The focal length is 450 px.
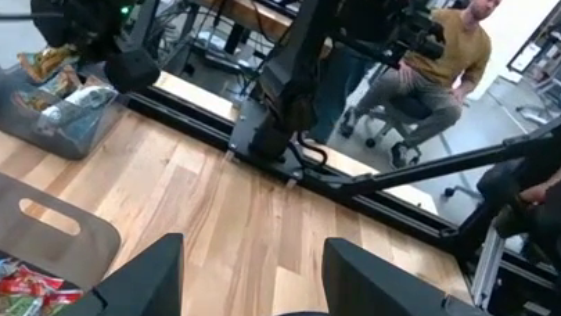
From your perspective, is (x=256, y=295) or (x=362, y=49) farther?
(x=362, y=49)

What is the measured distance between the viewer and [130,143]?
2.040 ft

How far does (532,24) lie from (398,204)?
16.364 ft

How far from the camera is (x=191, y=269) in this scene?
48.4 cm

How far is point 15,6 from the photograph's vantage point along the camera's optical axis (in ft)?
8.990

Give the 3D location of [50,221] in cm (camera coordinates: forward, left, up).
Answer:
(37.3, 20.4, -5.6)

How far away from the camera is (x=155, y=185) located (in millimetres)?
573

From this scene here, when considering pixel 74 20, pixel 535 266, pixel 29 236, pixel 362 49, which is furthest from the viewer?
pixel 535 266

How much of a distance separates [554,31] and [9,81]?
571.9 cm

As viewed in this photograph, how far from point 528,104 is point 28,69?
18.357ft

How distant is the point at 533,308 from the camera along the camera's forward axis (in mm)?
822

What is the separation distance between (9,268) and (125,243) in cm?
13.5

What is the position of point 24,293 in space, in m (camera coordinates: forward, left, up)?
(0.337, 0.209, -0.110)

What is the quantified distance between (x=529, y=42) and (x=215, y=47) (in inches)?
154.10

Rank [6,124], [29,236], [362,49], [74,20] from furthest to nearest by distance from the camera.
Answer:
[362,49] > [6,124] > [74,20] > [29,236]

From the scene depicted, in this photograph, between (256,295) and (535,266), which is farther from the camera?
(535,266)

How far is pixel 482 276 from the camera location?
2.370 feet

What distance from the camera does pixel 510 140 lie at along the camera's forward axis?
0.707 metres

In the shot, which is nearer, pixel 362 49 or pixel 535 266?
pixel 362 49

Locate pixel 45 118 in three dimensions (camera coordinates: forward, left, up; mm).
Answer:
(514, 286, 49)

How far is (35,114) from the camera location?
1.670 feet

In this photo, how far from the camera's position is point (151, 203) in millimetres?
542

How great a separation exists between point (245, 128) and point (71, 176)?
31.8 cm
